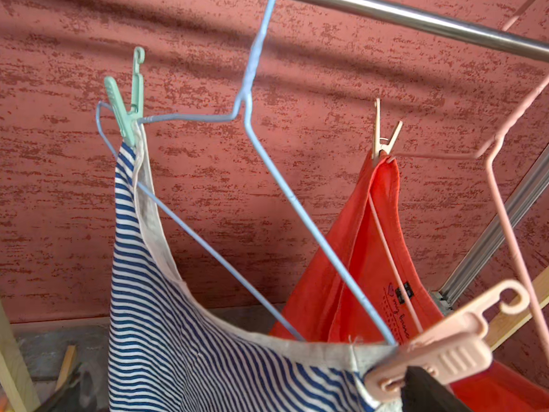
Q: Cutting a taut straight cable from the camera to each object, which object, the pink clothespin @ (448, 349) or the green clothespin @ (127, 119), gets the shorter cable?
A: The pink clothespin
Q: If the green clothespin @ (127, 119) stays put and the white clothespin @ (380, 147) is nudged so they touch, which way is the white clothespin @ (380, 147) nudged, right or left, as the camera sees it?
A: Left
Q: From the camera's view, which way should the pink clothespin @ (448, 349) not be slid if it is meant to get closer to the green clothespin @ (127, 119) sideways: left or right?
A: Right
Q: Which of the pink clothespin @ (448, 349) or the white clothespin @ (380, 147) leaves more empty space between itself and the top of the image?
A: The pink clothespin
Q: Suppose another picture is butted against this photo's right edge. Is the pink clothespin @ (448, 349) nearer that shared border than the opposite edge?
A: Yes
